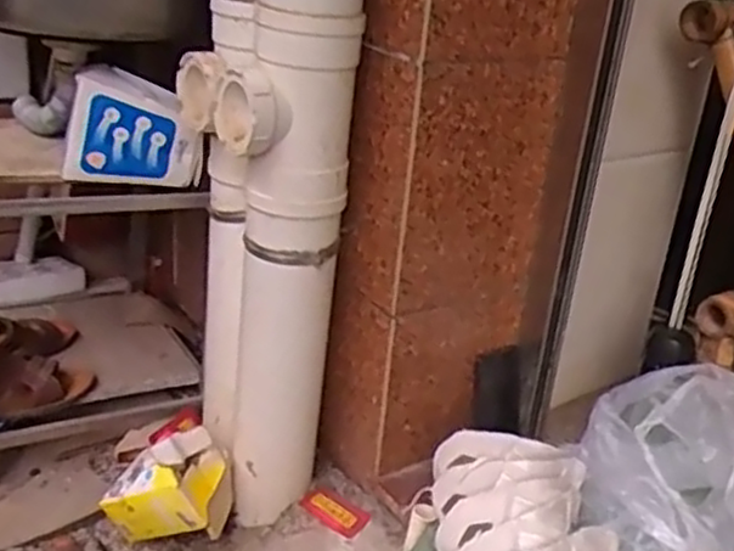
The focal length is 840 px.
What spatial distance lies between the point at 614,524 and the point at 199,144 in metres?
0.70

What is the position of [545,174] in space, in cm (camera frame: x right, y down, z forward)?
(22.4, -12.7, 104.0)

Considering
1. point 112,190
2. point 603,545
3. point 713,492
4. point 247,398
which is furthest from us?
point 112,190

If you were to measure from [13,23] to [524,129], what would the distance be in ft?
2.04

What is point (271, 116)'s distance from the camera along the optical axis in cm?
87.0

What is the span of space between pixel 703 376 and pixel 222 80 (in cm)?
65.9

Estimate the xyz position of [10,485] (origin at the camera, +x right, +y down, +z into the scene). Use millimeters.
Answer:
(-477, 281, 1150)

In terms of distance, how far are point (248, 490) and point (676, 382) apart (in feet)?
1.83

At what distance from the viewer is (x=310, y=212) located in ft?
3.06

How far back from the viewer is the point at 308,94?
87.6cm

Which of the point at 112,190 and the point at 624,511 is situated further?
the point at 112,190

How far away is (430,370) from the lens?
1083mm

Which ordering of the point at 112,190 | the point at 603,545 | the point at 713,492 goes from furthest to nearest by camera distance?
the point at 112,190, the point at 713,492, the point at 603,545

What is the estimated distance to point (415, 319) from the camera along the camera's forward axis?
1.03 m

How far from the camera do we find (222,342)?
1.13 metres

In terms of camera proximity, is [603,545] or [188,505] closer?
[603,545]

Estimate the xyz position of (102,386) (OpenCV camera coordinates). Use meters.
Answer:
(-0.384, 0.161, 1.239)

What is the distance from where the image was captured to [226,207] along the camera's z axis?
1.06 m

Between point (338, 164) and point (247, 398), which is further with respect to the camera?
point (247, 398)

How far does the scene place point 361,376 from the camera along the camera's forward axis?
1.09 meters

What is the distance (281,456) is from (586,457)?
0.40 meters

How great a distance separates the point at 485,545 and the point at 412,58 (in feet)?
1.67

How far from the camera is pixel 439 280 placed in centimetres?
102.5
